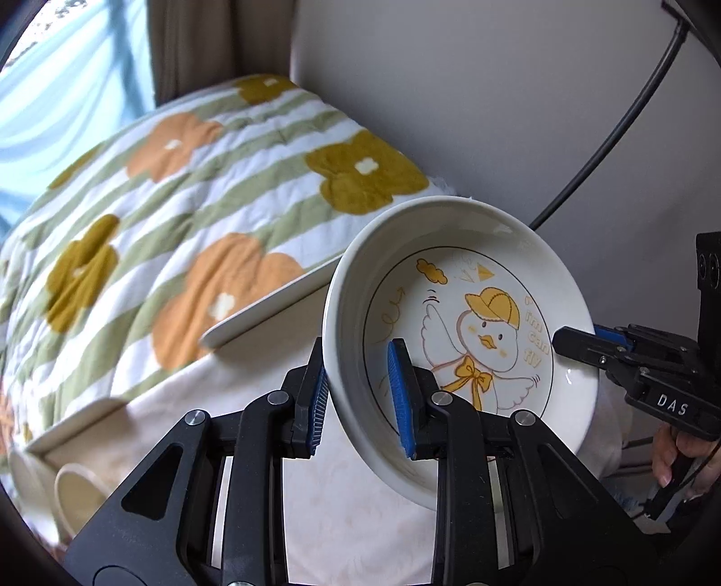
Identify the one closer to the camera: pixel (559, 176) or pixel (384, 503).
pixel (384, 503)
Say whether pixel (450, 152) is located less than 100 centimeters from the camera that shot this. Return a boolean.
true
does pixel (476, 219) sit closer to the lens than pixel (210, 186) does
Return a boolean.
true
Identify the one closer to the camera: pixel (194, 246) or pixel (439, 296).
pixel (439, 296)
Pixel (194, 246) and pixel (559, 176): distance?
roughly 76.2 centimeters
